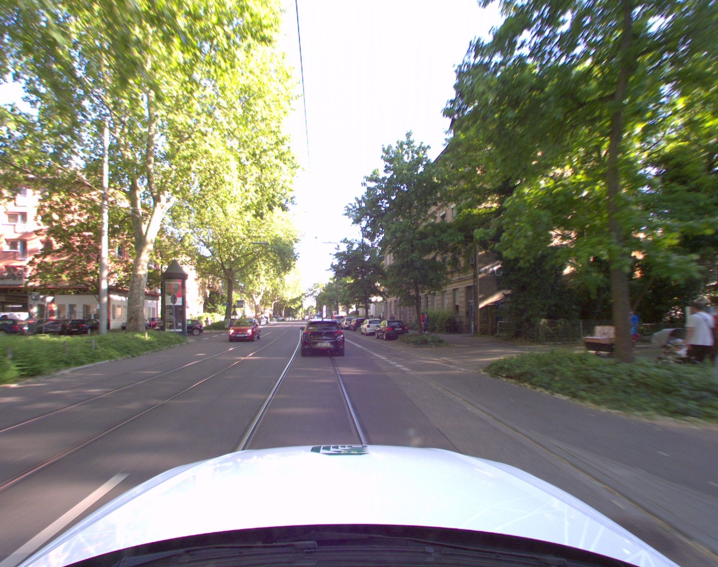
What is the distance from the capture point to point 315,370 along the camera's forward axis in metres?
9.59

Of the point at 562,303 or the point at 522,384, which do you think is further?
the point at 562,303

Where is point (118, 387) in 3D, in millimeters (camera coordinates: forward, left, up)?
(7121, 5320, -2268)

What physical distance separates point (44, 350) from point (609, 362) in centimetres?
1482

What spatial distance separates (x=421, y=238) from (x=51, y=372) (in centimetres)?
1899

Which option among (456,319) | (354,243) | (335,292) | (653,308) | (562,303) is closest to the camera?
(562,303)

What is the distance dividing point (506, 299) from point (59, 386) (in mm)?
20238

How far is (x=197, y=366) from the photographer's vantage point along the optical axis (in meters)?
10.3

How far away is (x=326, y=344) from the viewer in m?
12.5

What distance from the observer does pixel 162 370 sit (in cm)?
959

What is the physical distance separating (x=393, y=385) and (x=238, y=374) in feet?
13.9

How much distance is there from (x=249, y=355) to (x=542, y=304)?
48.3ft

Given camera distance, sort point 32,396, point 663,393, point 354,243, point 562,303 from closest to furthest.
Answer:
point 663,393
point 32,396
point 562,303
point 354,243

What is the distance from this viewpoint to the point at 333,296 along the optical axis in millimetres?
64569

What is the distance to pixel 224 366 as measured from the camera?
10.4m

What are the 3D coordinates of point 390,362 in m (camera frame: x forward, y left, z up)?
(11.61, -1.04, -2.65)

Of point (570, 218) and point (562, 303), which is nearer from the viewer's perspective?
point (570, 218)

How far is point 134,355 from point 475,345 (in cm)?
1579

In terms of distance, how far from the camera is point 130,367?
10.6 m

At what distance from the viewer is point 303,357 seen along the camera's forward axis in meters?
12.6

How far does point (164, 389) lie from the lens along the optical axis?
22.7 ft

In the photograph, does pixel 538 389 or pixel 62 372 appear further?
pixel 62 372

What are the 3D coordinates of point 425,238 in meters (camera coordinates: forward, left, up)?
(22.41, -4.13, 2.74)
